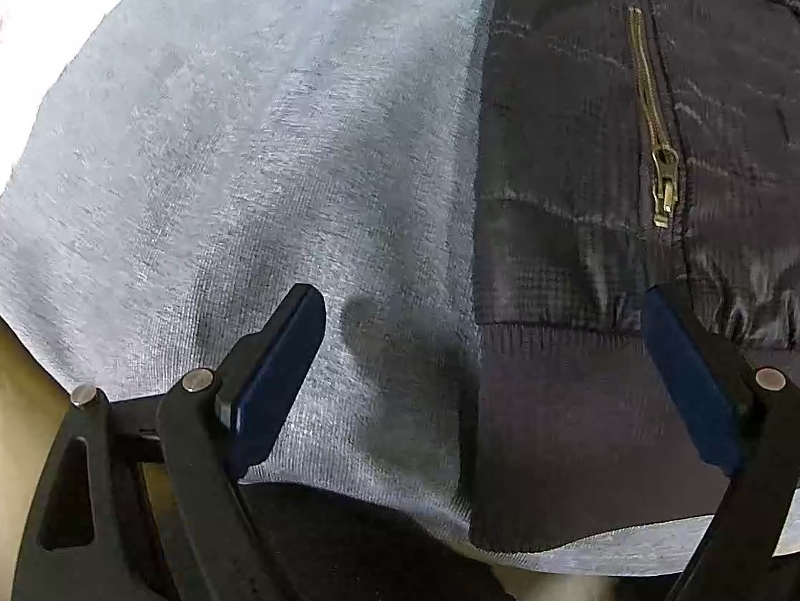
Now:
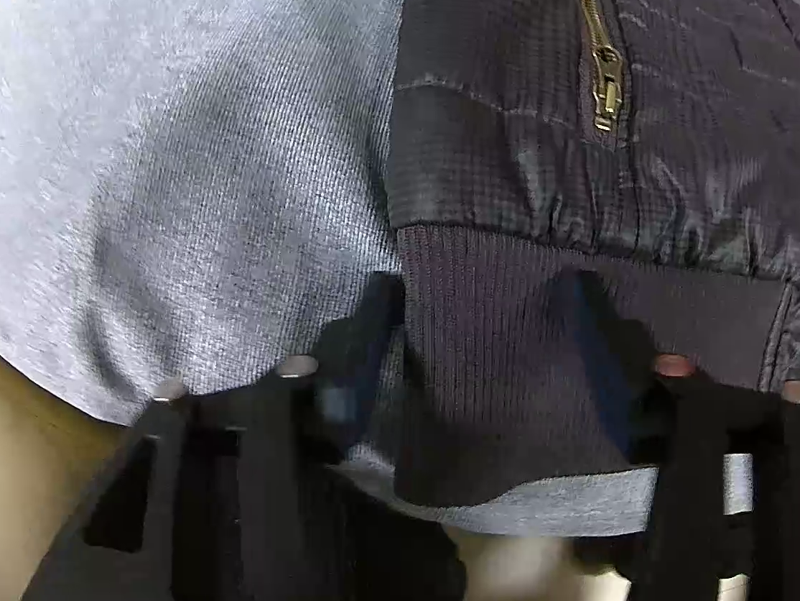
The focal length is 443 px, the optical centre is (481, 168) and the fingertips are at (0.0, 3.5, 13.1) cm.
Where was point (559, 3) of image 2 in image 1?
[620, 102]
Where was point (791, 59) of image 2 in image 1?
out of view
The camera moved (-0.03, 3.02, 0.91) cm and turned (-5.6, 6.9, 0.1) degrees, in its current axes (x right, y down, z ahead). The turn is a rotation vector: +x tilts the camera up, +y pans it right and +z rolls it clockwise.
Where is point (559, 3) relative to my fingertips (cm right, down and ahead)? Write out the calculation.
Same point in image 1: (620, 102)
Lens distortion: too large to triangulate
Depth by eye ≈ 15.5 cm
Right of the camera ≈ 2.9 cm
Down from the camera ≈ -6.1 cm
Offset = (right, down, depth) - fingertips = (2.9, -6.1, 15.5) - (0.0, 3.5, 13.1) = (2.9, -9.6, 2.4) cm
Would closing now pinch that exact spot? no
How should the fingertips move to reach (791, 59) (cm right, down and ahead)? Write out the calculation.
Same point in image 1: out of view, so can't triangulate
Depth by eye ≈ 20.5 cm
Right of the camera ≈ 18.0 cm
Down from the camera ≈ -6.4 cm
Offset = (right, down, depth) - fingertips = (18.0, -6.4, 20.5) - (0.0, 3.5, 13.1) = (18.0, -9.9, 7.4) cm
Would closing now pinch that exact spot? no
